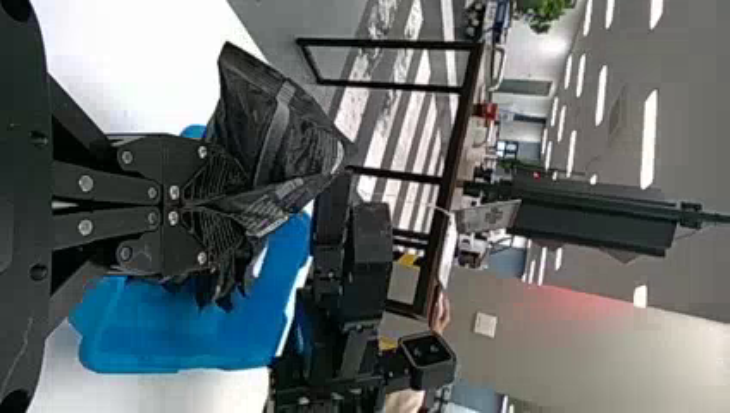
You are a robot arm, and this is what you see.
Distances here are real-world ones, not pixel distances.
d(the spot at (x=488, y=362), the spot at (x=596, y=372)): 0.57 metres.
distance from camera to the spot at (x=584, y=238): 1.76 metres.
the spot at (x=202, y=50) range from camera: 0.44 metres.
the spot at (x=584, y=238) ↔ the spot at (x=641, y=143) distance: 3.62 metres.
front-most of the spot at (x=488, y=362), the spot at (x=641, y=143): The spot at (x=488, y=362).
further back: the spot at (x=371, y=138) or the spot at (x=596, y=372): The spot at (x=371, y=138).
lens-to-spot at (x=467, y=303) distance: 2.37 metres.
